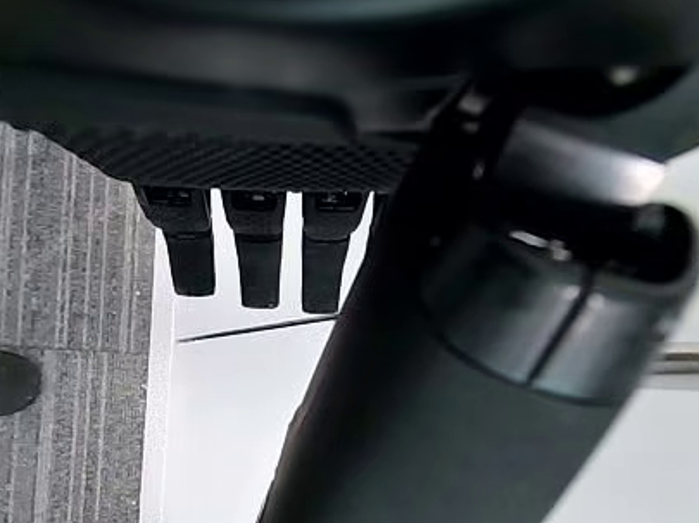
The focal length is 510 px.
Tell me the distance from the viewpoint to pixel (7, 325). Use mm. Around 522 mm
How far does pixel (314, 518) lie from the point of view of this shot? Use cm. Around 5.6 cm
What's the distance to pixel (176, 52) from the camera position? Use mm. Around 47 mm
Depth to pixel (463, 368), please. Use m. Around 0.046 m
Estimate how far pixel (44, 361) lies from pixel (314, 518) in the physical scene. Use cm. Around 58.7 cm
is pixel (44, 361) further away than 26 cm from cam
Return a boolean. True
